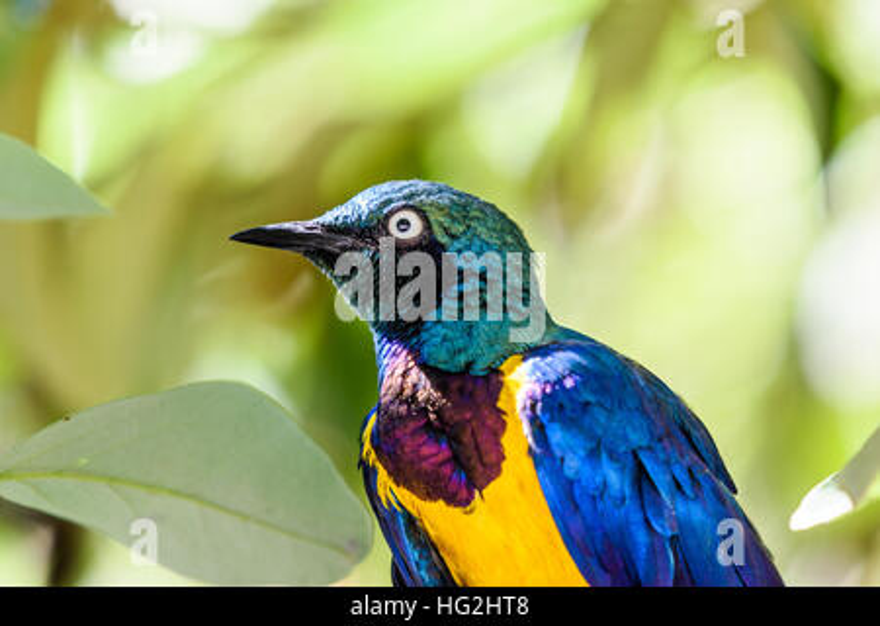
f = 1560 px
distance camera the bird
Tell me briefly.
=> It's 24.4cm away.
